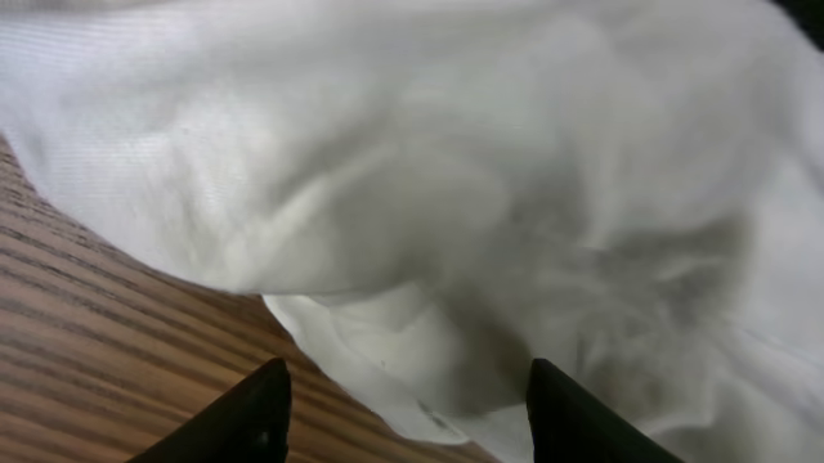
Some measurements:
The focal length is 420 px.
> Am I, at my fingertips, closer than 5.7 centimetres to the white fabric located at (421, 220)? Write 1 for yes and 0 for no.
1
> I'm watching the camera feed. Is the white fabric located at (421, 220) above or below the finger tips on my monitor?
above
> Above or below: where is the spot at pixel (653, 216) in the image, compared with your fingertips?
above
